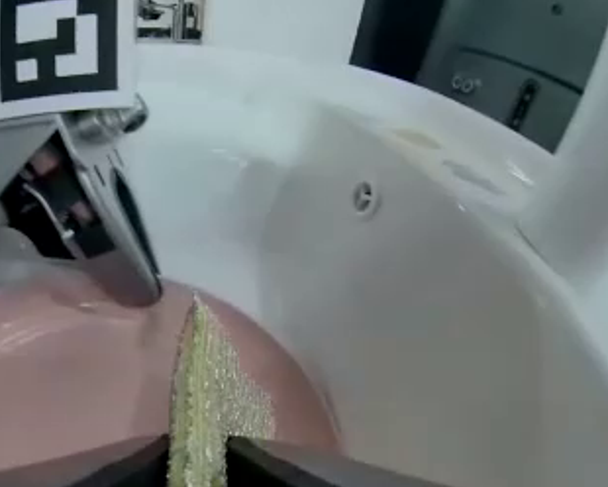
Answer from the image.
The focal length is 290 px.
[request] Tell me the distance from the camera to the scrubber at x=195, y=472.
[reply] 6.9 centimeters
[request] What's the camera's distance to point x=85, y=385?
[reply] 12.8 centimeters
[request] Is point x=38, y=54 nearer to the camera than point x=393, y=169, or the other way round?
[reply] point x=38, y=54
[request] What's the range from the camera to point x=420, y=348?
[reply] 12.1 centimeters
[request] Not the pixel distance, the real one: how far is point x=414, y=432 from the scrubber at x=195, y=472?
[reply] 8.6 centimeters
